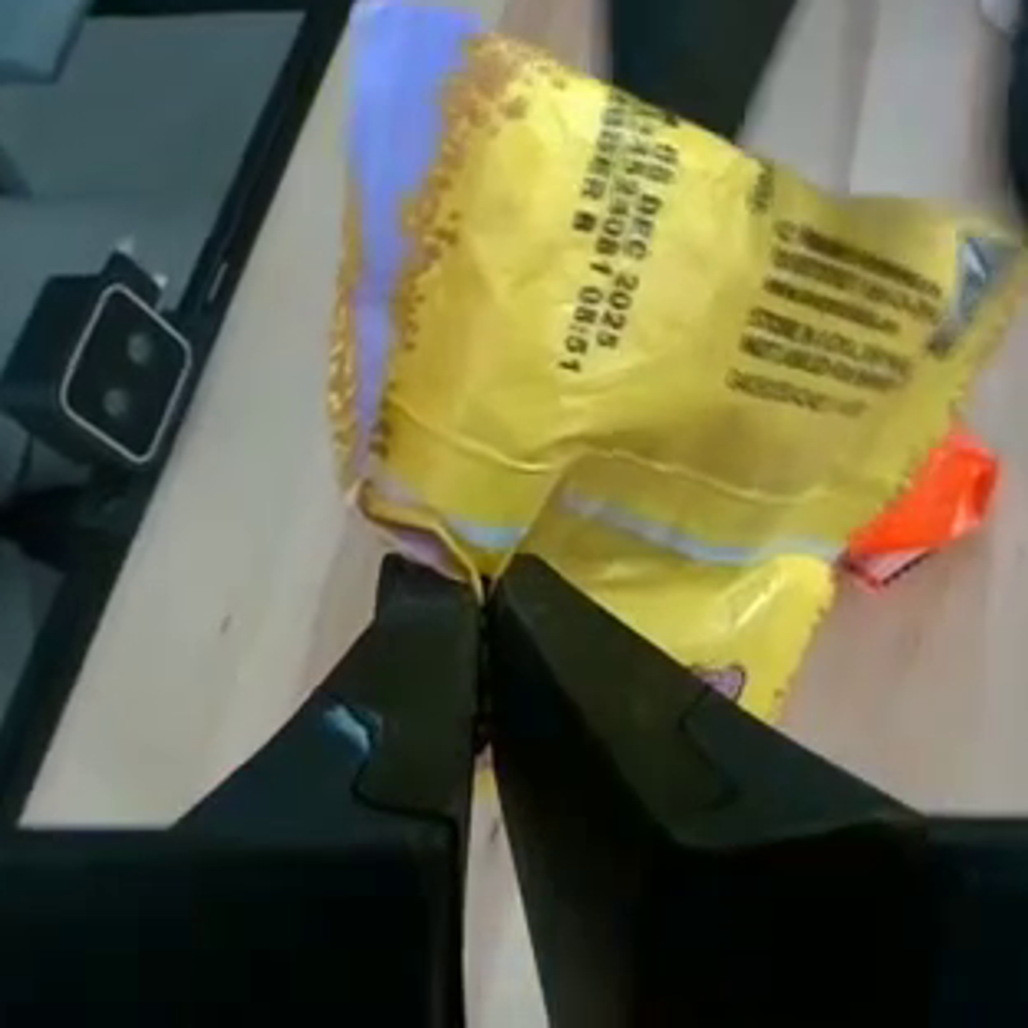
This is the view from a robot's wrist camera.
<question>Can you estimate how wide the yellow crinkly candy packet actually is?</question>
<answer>1.7 inches</answer>
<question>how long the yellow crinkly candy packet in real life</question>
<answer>2.5 inches</answer>
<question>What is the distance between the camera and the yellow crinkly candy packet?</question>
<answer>3.9 inches</answer>
